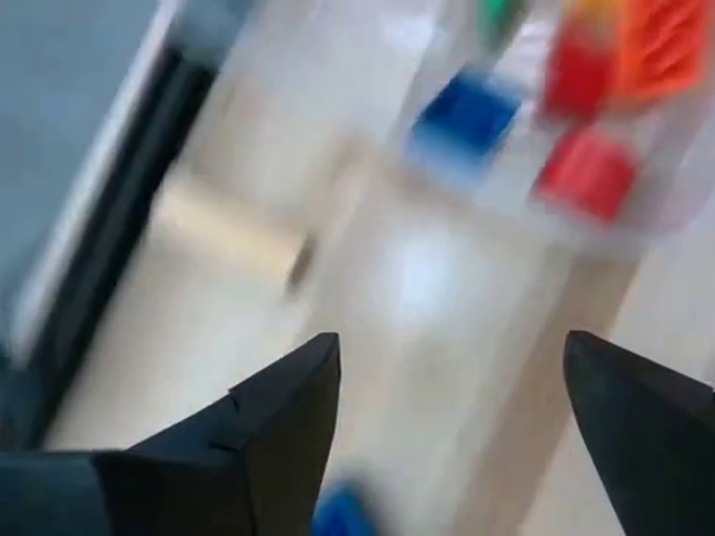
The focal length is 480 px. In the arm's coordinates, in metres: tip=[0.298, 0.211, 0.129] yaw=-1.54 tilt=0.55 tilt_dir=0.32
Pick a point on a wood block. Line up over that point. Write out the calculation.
Wood block: pixel (231, 231)
Going straight down, the gripper lands at: (475, 357)
Error right in the picture ≈ -0.115 m
Error up in the picture ≈ 0.061 m
Picture right, in the arm's axes = (cos(yaw), sin(yaw)) = (cos(-1.54), sin(-1.54)) = (0.031, -1.000)
Picture up, in the arm's axes = (-sin(yaw), cos(yaw)) = (1.000, 0.031)
Move = error right * picture right + error up * picture up = -0.115 * (0.031, -1.000) + 0.061 * (1.000, 0.031) = (0.057, 0.117) m
New position = tip + move = (0.298, 0.211) + (0.057, 0.117) = (0.355, 0.328) m
Length of the move = sqrt(0.057^2 + 0.117^2) = 0.130 m
Lined up before moving (within 0.02 m)? 0.130 >= 0.02, so no
